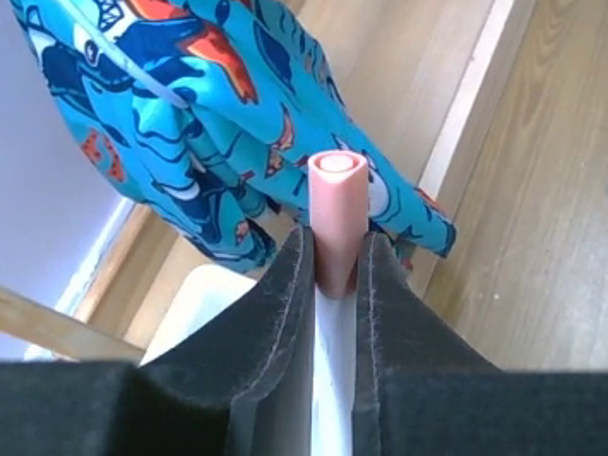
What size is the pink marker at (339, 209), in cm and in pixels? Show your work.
Actual size ~ 3.1 cm
Endpoints: (339, 151), (339, 297)
Apparent size = 297 - 151 = 146 px
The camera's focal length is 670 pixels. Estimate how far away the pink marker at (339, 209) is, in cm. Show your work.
Distance from the camera = focal length * actual size / apparent size = 670 * 3.1 / 146 = 14.2 cm
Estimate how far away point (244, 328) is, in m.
0.091
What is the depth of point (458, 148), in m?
0.487
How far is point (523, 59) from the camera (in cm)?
56.4
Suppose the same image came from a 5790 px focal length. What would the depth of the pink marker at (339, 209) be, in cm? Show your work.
Distance from the camera = focal length * actual size / apparent size = 5790 * 3.1 / 146 = 122.9 cm
